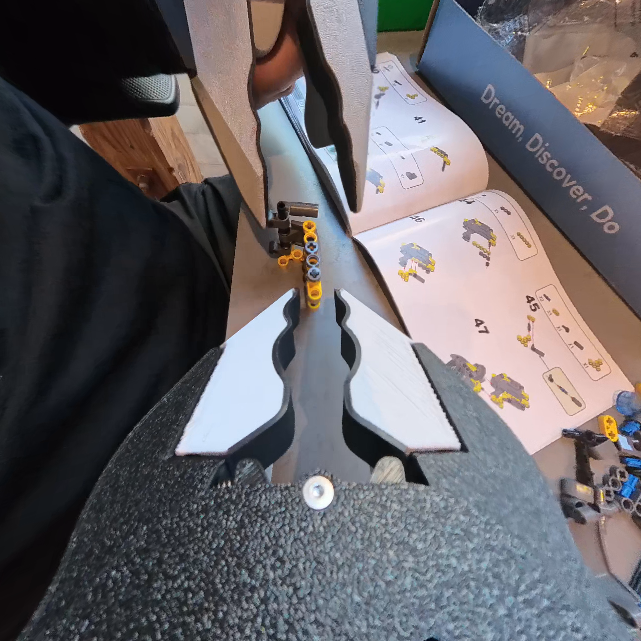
Operator: Checking: how far is point (227, 497) from my camera right now?
Robot: Roughly 2.0 inches
Operator: Checking: how far is point (494, 306) from my camera right now?
Robot: Roughly 7.5 inches
Operator: Checking: how far is the assembly at pixel (294, 232) from my camera right now?
Robot: Roughly 6.3 inches
Operator: Checking: how far is point (331, 413) from my camera right now?
Robot: Roughly 6.6 inches
Operator: Checking: how far is the dark blue box at pixel (537, 139) from my camera right now?
Robot: Roughly 8.0 inches
Operator: Checking: how far is point (21, 479) from my camera right now?
Robot: Roughly 4.5 inches
